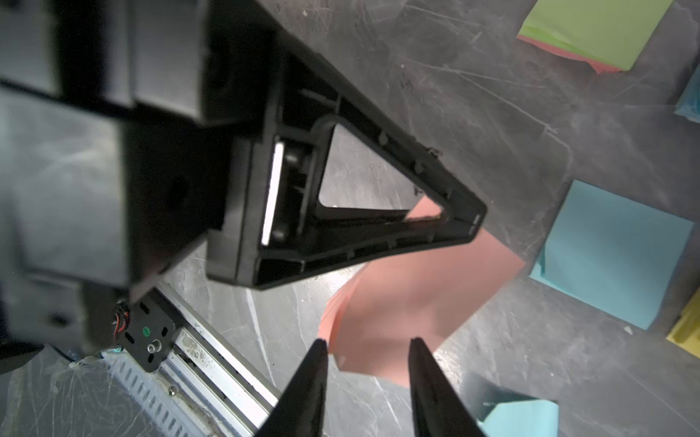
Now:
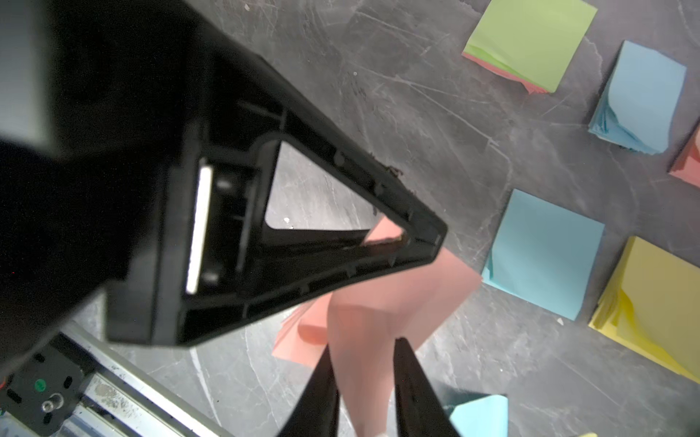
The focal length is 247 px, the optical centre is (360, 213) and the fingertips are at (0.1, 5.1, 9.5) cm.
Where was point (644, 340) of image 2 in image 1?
out of view
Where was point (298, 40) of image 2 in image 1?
[349, 39]
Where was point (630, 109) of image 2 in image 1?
out of view
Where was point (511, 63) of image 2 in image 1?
[575, 41]
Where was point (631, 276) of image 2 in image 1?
out of view
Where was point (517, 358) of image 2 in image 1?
[572, 364]
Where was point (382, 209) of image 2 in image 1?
[423, 188]
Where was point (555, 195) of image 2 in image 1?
[627, 187]
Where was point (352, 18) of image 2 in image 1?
[400, 12]
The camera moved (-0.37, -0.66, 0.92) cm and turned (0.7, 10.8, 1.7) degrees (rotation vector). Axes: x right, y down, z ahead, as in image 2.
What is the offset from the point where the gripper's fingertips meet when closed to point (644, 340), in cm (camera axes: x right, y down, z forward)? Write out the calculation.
In image 1: out of view, so can't triangulate
Depth by eye ≈ 18.0 cm
Right of the camera ≈ 20.8 cm
Down from the camera ≈ 8.8 cm
From the fingertips = (right, down, depth) - fingertips = (20.8, 8.8, 18.0) - (0.1, 5.1, 9.5) = (20.7, 3.7, 8.5) cm
If I closed now, would that point be between the fingertips? no
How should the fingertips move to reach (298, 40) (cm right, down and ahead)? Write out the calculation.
In image 1: (349, 39)
Lens distortion: small
Without the rotation = (349, 39) rotated by (-0.7, -10.8, -1.7) degrees = (296, 40)
Shift in x = 296 - 298 = -2 px, too small to triangulate
Depth by eye ≈ 20.8 cm
Right of the camera ≈ -5.4 cm
Down from the camera ≈ -13.6 cm
From the fingertips = (right, down, depth) - fingertips = (-5.4, -13.6, 20.8) - (0.1, 5.1, 9.5) = (-5.5, -18.7, 11.3) cm
If I closed now, would that point be between the fingertips? no
